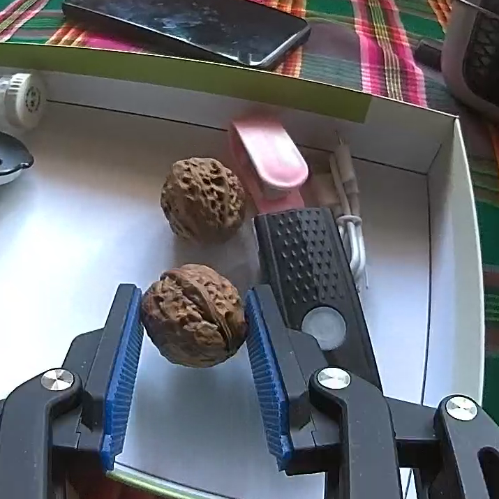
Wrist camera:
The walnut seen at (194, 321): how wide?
approximately 27 millimetres
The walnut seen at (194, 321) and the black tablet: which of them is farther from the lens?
the black tablet
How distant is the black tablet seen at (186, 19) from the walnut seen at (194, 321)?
approximately 202 millimetres
